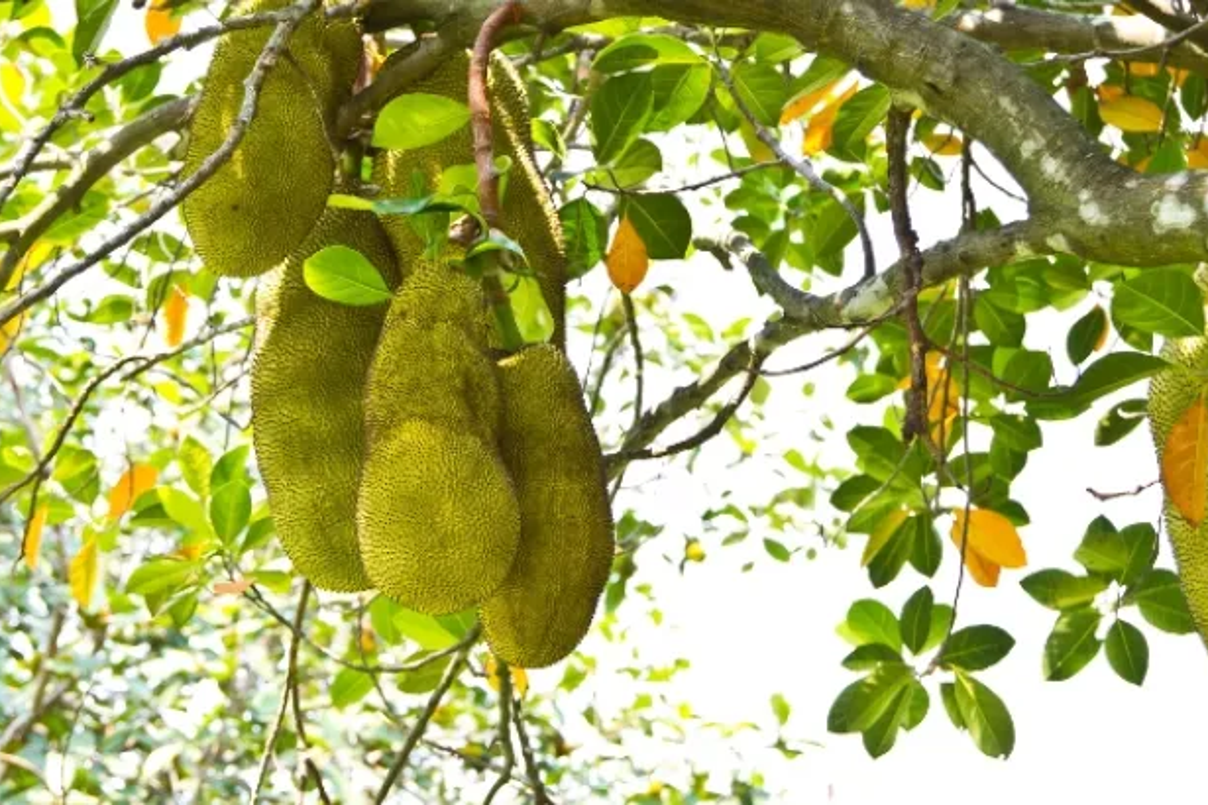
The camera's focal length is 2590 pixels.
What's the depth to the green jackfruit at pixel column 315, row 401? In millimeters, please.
Somewhere near 2636 millimeters.
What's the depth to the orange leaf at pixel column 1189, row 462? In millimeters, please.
Somewhere near 2760 millimeters.
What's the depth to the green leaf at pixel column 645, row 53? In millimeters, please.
Somewhere near 2792 millimeters.
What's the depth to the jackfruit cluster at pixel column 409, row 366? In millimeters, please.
Somewhere near 2443 millimeters.
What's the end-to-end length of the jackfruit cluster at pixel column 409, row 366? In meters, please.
I'd say 0.689 meters.
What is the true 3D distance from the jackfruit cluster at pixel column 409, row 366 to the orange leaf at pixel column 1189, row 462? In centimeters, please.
Looks like 89.2 centimeters.
